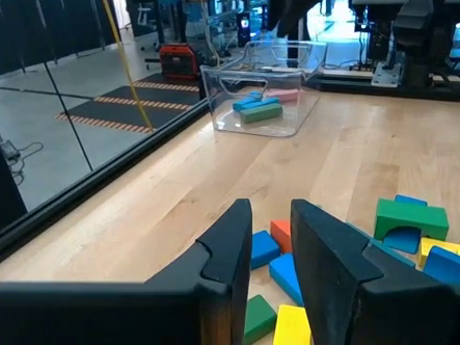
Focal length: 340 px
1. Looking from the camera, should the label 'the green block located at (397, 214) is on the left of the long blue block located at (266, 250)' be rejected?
yes
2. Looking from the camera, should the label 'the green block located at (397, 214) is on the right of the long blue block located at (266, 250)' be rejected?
no
